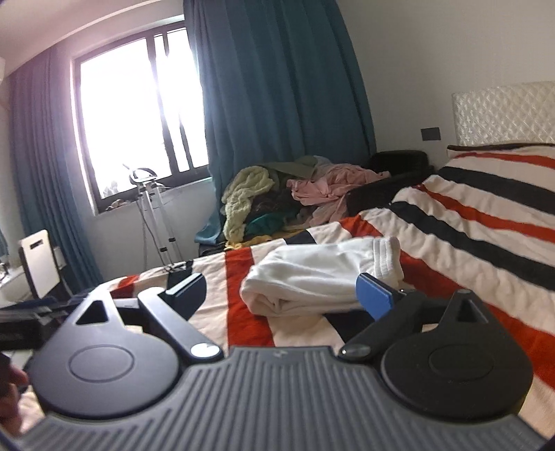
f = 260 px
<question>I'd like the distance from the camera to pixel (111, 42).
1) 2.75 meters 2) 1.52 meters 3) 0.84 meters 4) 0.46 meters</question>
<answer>2)</answer>
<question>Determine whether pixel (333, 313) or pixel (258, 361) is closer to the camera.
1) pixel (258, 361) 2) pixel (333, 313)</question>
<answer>1)</answer>
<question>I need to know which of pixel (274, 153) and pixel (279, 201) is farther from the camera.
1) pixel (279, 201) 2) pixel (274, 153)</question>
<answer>2)</answer>
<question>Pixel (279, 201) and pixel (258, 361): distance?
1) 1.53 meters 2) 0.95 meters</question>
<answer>1)</answer>
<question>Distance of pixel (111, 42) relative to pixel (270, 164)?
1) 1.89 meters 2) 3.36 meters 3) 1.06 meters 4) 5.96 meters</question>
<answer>1)</answer>
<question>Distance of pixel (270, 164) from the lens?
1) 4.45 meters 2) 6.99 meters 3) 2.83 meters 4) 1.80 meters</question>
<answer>4)</answer>
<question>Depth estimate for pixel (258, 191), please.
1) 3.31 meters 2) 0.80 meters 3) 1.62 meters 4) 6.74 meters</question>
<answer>3)</answer>
